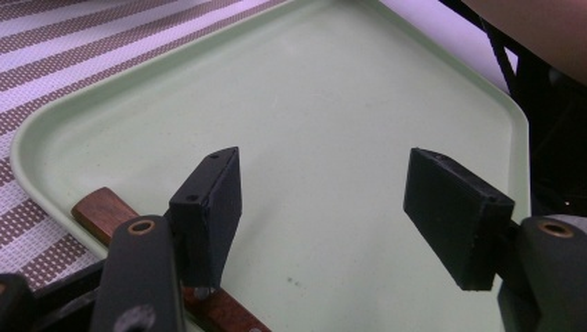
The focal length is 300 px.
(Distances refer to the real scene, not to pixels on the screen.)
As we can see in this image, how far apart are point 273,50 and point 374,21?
6.71 inches

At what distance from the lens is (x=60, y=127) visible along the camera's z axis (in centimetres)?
14.2

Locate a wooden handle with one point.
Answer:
[100, 208]

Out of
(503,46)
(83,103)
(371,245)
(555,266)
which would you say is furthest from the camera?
(503,46)

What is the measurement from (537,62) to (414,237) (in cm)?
34.4

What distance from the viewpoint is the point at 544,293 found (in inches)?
2.11

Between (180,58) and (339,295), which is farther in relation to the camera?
(180,58)

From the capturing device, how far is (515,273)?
67 millimetres

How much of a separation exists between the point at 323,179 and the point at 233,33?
0.429ft

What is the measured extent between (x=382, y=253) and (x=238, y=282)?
0.285 feet

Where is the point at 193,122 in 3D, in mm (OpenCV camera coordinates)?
(-59, -26, 176)

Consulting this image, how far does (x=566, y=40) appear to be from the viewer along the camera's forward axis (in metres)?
0.309

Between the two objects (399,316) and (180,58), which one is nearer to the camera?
(399,316)

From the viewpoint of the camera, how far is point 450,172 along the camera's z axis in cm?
8.5

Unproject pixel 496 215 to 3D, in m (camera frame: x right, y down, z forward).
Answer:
(0.049, 0.012, 0.072)

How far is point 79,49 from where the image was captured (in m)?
0.178

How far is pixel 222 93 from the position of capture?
19.7 cm

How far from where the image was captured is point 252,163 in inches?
6.94
